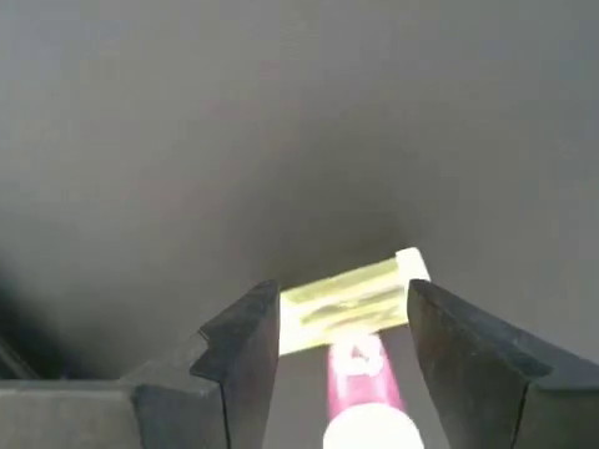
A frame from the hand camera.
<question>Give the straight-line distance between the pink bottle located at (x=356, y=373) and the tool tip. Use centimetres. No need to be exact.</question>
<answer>roughly 3cm</answer>
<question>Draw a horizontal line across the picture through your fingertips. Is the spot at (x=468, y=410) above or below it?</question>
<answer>below</answer>
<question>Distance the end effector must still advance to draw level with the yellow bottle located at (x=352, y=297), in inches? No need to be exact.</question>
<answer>roughly 1in</answer>
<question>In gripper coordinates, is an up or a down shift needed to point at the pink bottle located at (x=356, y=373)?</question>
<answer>down</answer>
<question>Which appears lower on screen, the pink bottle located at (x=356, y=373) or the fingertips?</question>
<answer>the pink bottle located at (x=356, y=373)</answer>
